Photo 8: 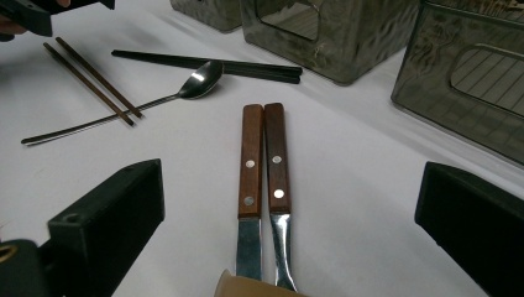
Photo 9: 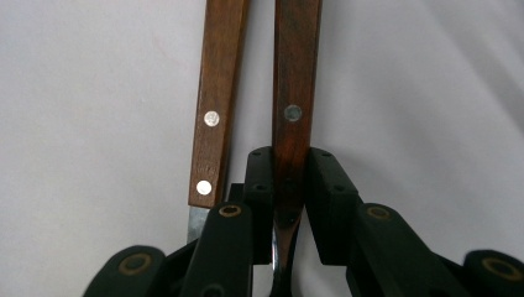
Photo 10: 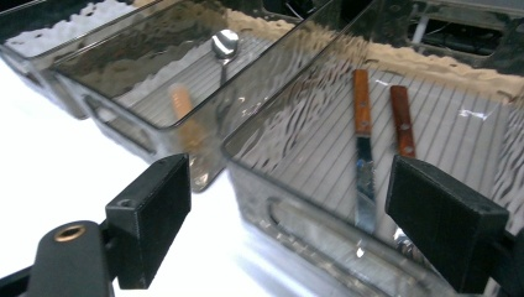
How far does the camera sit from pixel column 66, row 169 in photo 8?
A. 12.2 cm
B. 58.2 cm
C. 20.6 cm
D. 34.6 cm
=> C. 20.6 cm
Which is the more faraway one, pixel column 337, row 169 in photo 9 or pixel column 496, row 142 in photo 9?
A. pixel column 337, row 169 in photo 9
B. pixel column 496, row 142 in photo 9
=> B. pixel column 496, row 142 in photo 9
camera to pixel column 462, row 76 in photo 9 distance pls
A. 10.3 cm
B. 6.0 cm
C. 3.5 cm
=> A. 10.3 cm
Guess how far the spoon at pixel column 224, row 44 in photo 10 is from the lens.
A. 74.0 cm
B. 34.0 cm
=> B. 34.0 cm
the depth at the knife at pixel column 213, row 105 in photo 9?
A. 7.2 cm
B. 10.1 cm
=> B. 10.1 cm
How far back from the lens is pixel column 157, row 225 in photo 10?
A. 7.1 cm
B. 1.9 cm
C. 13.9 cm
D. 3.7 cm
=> A. 7.1 cm
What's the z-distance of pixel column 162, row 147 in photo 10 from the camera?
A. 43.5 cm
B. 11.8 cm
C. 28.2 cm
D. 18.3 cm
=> D. 18.3 cm
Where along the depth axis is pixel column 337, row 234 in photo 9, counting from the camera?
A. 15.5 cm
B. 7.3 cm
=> B. 7.3 cm
